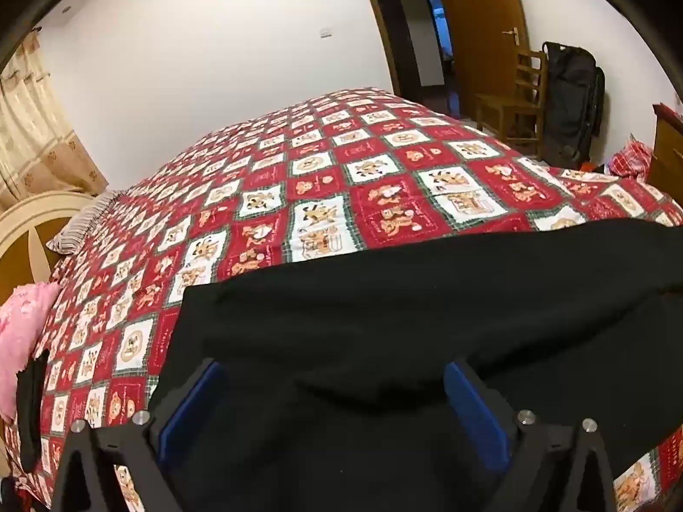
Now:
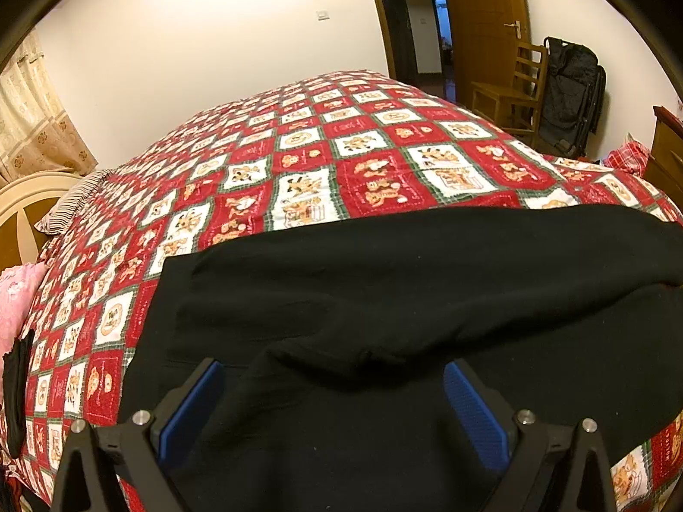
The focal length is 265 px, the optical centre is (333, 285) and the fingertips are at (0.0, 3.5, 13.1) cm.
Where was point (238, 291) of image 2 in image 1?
[261, 323]
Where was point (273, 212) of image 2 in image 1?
[291, 242]
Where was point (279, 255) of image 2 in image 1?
[299, 287]
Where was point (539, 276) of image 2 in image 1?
[549, 299]
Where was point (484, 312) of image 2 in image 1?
[498, 339]
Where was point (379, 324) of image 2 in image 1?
[399, 355]
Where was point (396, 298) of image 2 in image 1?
[414, 328]
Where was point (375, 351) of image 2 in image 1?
[396, 378]
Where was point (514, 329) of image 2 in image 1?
[524, 353]
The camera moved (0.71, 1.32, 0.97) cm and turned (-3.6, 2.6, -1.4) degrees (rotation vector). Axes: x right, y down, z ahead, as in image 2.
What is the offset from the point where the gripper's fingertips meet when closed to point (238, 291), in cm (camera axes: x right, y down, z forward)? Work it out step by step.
Same point in image 1: (261, 323)
Lens distortion: small
Corrected for the turn = (261, 323) rotated by (3.6, -2.6, 1.4) degrees = (248, 305)
Shift in y = 305 - 291 = 14 px
Pixels from centre = 305 - 285 = 20 px
Depth = (focal length * move down - pixels from centre * move ahead) / shift = (265 * 1.32 - 20 * 0.97) / 14 = (349.8 - 19.4) / 14 = 330.4 / 14 = 23.6 cm
Right of the camera ~ -8.8 cm
Down from the camera ~ 0.5 cm
Offset = (right, down, depth) - fingertips = (-8.8, 0.5, 23.6) - (0.0, 3.5, 13.1) = (-8.8, -3.0, 10.5) cm
Between the fingers? no
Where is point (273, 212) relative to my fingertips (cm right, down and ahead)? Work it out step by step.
Same point in image 1: (291, 242)
Lens distortion: too large to triangulate
Depth by eye ~ 31.0 cm
Right of the camera ~ -7.3 cm
Down from the camera ~ -8.9 cm
Offset = (right, down, depth) - fingertips = (-7.3, -8.9, 31.0) - (0.0, 3.5, 13.1) = (-7.3, -12.4, 17.9) cm
Between the fingers? no
